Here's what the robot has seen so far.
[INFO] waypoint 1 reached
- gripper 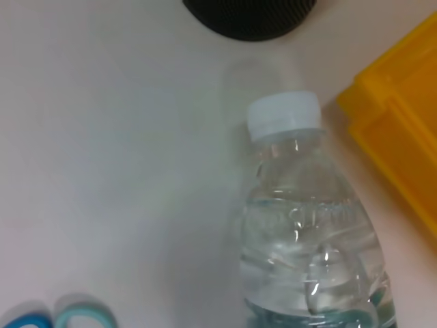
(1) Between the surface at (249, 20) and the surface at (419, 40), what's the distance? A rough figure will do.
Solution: About 78 millimetres, straight-line.
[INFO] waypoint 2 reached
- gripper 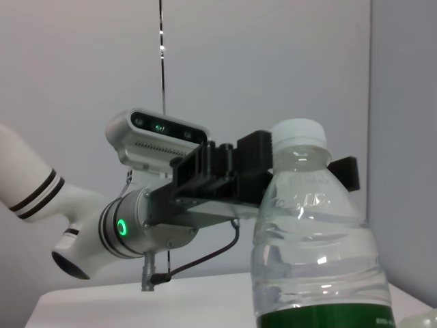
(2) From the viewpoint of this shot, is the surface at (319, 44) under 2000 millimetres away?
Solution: yes
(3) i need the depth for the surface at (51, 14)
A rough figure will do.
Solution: Somewhere near 689 millimetres.
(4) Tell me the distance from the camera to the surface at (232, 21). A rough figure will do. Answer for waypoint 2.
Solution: It's about 752 millimetres away.
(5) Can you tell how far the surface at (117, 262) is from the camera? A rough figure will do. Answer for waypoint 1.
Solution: Roughly 192 millimetres.
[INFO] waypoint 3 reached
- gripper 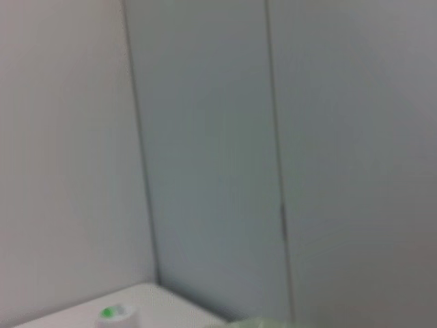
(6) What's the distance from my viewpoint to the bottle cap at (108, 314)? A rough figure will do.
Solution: 326 millimetres, roughly.
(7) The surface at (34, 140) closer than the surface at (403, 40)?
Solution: no
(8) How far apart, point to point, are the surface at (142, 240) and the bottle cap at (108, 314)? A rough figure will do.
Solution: Around 526 millimetres.
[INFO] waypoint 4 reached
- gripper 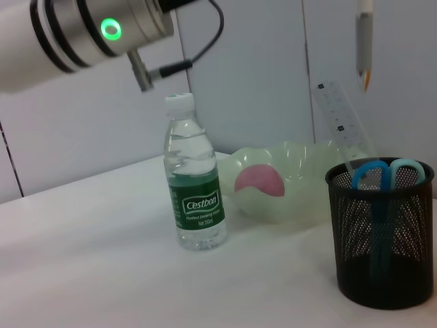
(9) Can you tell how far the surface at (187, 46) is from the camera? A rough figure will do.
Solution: That's 922 millimetres.
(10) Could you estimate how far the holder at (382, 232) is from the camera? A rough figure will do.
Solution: The holder at (382, 232) sits about 317 millimetres away.
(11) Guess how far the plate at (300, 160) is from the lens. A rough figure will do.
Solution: Depth: 649 millimetres.
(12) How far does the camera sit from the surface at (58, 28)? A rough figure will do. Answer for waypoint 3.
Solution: 727 millimetres from the camera.
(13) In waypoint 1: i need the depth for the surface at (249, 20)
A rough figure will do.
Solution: 196 millimetres or so.
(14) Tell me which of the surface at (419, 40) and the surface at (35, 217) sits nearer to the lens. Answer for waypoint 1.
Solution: The nearer one is the surface at (419, 40).
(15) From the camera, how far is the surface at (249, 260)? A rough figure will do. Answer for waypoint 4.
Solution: 445 millimetres from the camera.
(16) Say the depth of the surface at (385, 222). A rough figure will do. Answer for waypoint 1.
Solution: It's roughly 214 millimetres from the lens.
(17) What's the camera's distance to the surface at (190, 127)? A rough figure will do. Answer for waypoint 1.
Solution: It's about 206 millimetres away.
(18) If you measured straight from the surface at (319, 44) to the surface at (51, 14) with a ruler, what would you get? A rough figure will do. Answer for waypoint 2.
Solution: Looks like 478 millimetres.
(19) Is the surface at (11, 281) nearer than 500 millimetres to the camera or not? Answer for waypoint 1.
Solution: yes
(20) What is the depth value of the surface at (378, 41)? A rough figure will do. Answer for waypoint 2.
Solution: Somewhere near 786 millimetres.
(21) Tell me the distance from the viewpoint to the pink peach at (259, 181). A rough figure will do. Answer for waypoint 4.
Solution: About 536 millimetres from the camera.
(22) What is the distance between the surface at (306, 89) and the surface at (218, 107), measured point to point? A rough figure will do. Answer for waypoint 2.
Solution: Roughly 175 millimetres in a straight line.
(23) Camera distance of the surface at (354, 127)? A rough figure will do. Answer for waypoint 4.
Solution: I'd say 389 millimetres.
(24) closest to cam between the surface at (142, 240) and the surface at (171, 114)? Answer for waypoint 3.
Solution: The surface at (171, 114), I think.
